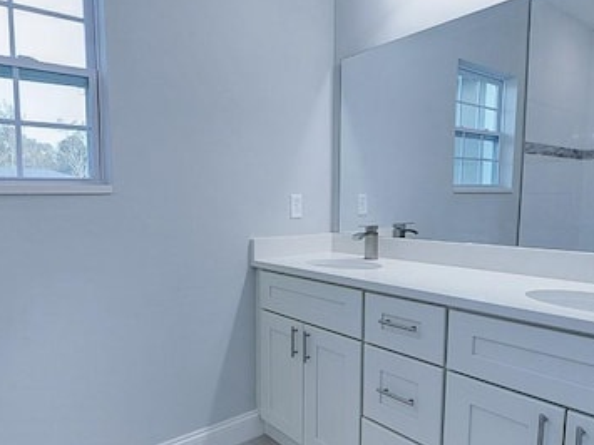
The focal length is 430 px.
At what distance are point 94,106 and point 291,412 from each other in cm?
149

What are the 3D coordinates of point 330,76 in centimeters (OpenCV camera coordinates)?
(15, -74, 226)

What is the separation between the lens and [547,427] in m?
1.10

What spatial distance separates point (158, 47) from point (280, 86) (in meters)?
0.62

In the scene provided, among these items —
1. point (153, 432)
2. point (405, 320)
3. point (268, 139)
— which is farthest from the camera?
point (268, 139)

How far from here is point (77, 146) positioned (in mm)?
1506

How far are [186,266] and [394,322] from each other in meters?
0.84

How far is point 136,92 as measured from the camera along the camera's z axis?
156 cm

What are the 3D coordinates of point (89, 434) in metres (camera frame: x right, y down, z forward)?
(-0.79, 0.81, 1.48)

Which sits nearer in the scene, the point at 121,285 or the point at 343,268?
the point at 121,285

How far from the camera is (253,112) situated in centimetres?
194

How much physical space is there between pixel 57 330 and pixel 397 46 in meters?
1.84

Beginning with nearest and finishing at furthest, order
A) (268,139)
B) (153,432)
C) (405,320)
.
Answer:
(405,320) → (153,432) → (268,139)

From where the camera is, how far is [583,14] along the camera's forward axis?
1560 mm

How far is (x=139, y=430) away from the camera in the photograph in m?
1.62

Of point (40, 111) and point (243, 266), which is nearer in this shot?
point (40, 111)

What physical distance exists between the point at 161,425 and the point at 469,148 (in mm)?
1690

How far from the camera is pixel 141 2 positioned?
1564mm

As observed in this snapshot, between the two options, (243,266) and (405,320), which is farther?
(243,266)

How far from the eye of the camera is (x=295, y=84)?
210 centimetres

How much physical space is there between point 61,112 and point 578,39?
176 centimetres

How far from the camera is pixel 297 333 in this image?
5.81 feet

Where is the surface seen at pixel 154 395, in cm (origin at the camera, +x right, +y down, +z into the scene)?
(-59, 72, 166)
